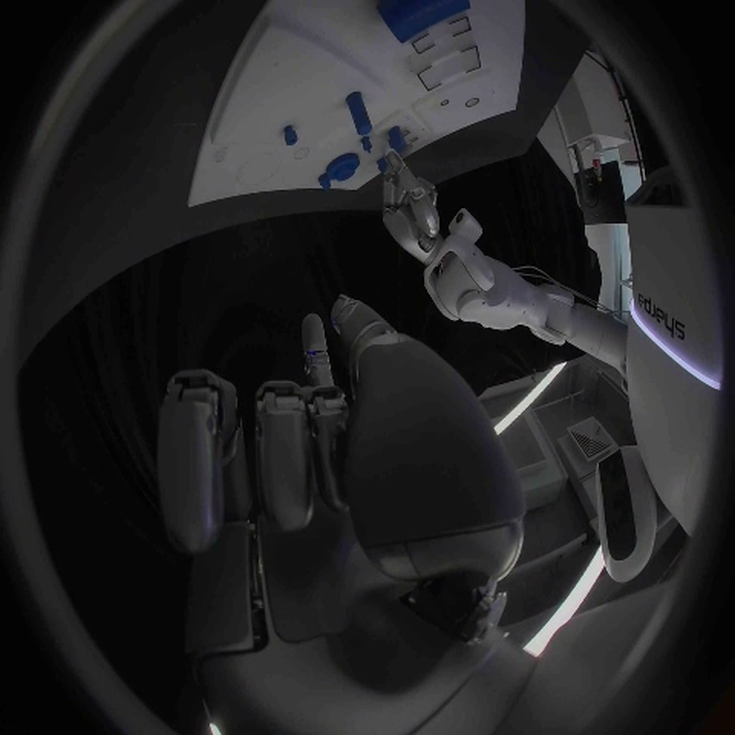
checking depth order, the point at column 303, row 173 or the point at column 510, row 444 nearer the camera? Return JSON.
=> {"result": "point at column 303, row 173"}
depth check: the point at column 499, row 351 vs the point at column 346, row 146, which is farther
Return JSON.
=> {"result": "point at column 499, row 351"}
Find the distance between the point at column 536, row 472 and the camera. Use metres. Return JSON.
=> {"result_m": 1.651}
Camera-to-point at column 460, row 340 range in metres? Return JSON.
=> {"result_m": 1.030}
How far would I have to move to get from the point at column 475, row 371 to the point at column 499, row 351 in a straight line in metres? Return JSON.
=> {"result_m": 0.186}
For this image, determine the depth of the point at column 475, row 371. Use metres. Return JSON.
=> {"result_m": 1.166}
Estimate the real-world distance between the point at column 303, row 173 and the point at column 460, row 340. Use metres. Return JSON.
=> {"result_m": 0.987}
